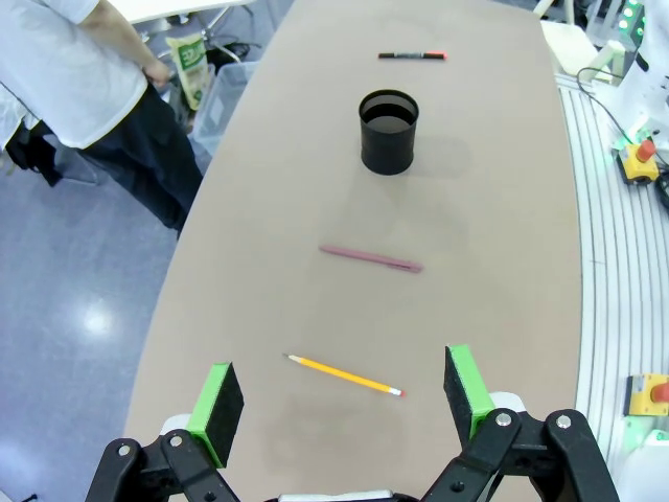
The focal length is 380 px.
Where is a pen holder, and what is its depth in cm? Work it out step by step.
Location: (389, 112)
Edges: (362, 132), (414, 132)
Size in pixels = 414 - 362 = 52 px
True size ≈ 7.1 cm
Depth = focal length × true size / size in pixels = 380 × 7.1 / 52 = 51.9 cm
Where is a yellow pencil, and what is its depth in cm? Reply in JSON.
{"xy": [305, 361], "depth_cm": 46.7}
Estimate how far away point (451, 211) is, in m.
0.530
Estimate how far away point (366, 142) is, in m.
0.520
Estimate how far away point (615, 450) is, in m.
0.479
